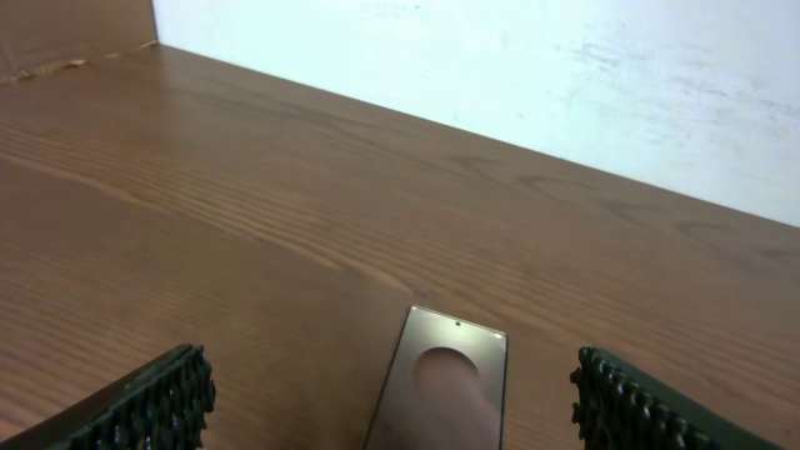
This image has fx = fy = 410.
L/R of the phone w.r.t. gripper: Right.
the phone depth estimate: 26 centimeters.
